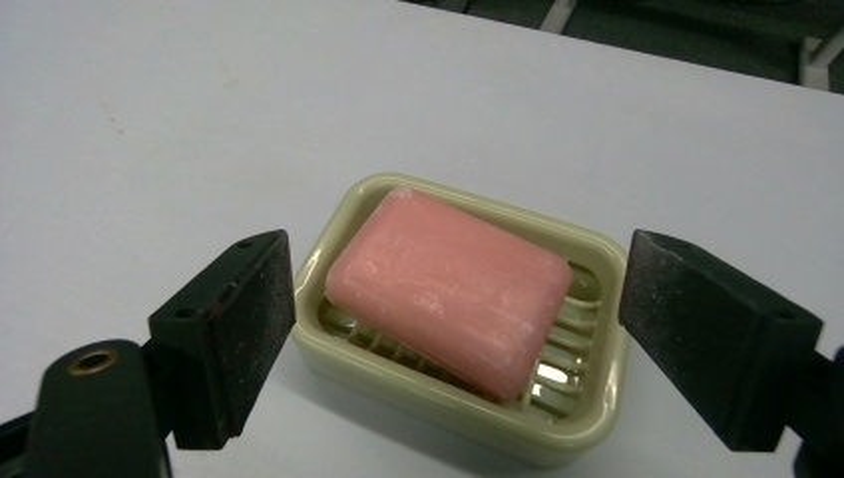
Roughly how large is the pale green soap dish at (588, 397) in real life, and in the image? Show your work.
Real size ≈ 12.1 cm
Edge pixels: (313, 248), (624, 372)
Apparent size = √((624 − 313)² + (372 − 248)²) = 335 px
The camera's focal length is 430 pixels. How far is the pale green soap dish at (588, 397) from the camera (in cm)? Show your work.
Distance = focal length × real size / apparent size = 430 × 12.1 / 335 = 15.5 cm
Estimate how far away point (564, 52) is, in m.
0.285
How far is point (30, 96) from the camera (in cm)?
27.4
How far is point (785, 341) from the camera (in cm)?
6.4
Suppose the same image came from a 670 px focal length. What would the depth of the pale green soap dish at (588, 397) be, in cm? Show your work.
Distance = focal length × real size / apparent size = 670 × 12.1 / 335 = 24.2 cm
